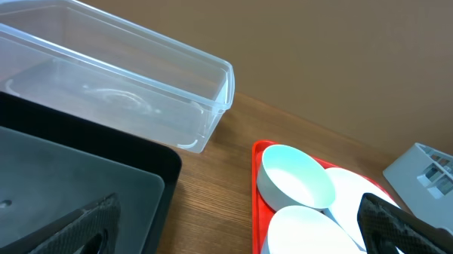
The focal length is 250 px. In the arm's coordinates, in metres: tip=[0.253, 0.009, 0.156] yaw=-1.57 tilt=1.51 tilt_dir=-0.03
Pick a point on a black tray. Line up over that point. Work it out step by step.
Black tray: at (76, 186)
Where the gripper would land: below the picture
Error right in the picture ~ -0.110 m
Error up in the picture ~ 0.114 m
Picture right, in the arm's axes = (cos(yaw), sin(yaw)) = (cos(-1.57), sin(-1.57)) = (0.001, -1.000)
Picture up, in the arm's axes = (-sin(yaw), cos(yaw)) = (1.000, 0.001)
Move = error right * picture right + error up * picture up = -0.110 * (0.001, -1.000) + 0.114 * (1.000, 0.001) = (0.114, 0.110) m
Goal = tip + move = (0.253, 0.009) + (0.114, 0.110) = (0.367, 0.119) m
Length of the move = sqrt(0.114**2 + 0.110**2) = 0.158 m
Lined up before moving (within 0.02 m)? 0.158 >= 0.02, so no
